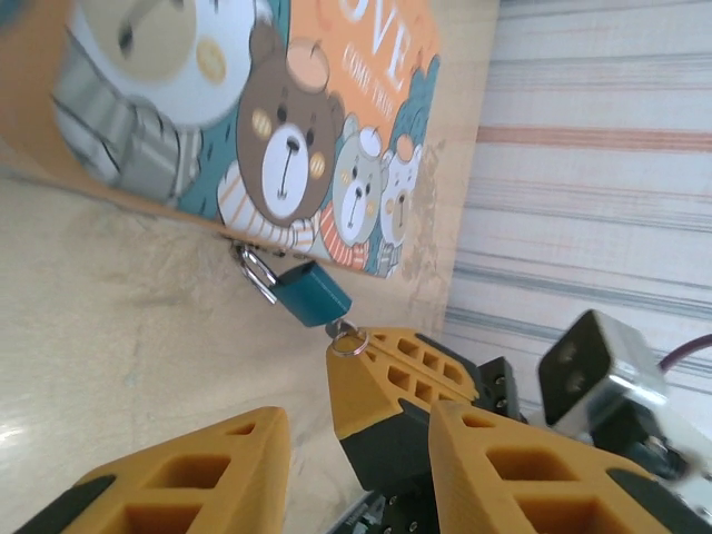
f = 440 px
The surface at (x=394, y=512) lies at roughly 19.0 cm from the camera.
The surface at (x=178, y=404) lies at roughly 20.2 cm from the camera.
The surface at (x=406, y=42) lies at roughly 18.5 cm from the camera.
The surface at (x=543, y=259) lies at roughly 65.8 cm from the camera.
